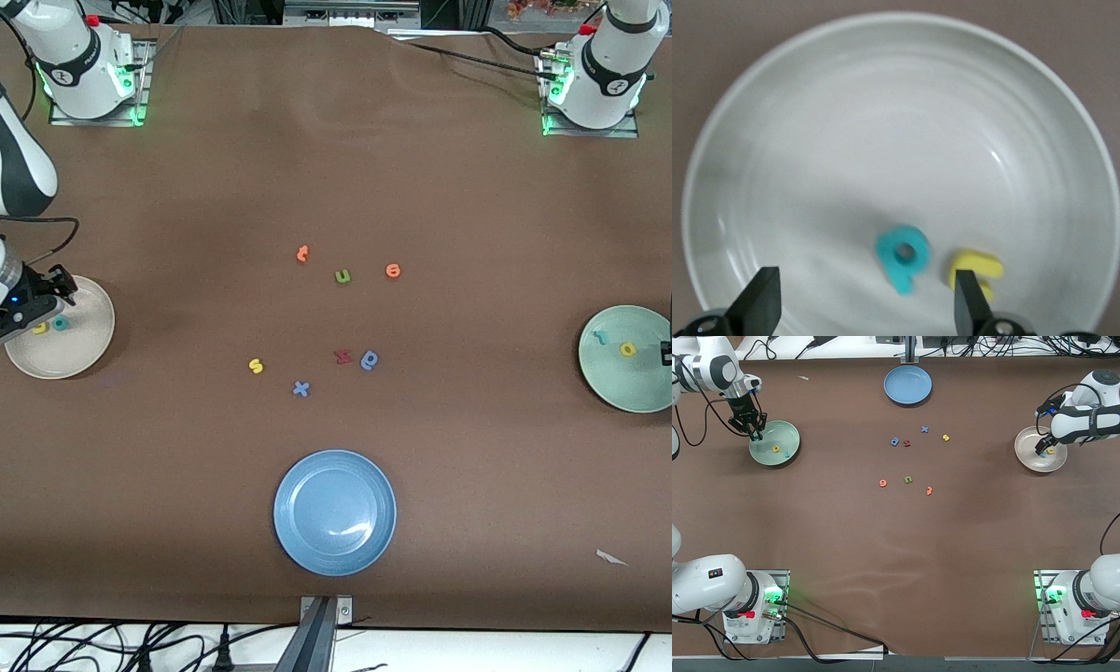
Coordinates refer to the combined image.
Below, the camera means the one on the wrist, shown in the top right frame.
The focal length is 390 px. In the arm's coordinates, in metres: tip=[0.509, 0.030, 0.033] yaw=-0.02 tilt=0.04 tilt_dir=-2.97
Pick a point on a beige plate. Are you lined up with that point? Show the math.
Beige plate: pixel (772, 133)
Where the gripper would land: (875, 257)
Gap right in the image ~ -0.048 m
Gap up in the image ~ 0.063 m
Image right, in the arm's axes = (cos(yaw), sin(yaw)) = (cos(-0.02), sin(-0.02)) = (1.000, -0.020)
Image up, in the arm's axes = (-sin(yaw), cos(yaw)) = (0.020, 1.000)
Move = gap right * image right + gap up * image up = -0.048 * (1.000, -0.020) + 0.063 * (0.020, 1.000) = (-0.047, 0.064) m
Target = tip + move = (0.509, 0.030) + (-0.047, 0.064) = (0.462, 0.094) m
Length of the move = sqrt((-0.047)**2 + 0.064**2) = 0.079 m
Lined up (within 0.02 m)? 0.079 >= 0.02, so no
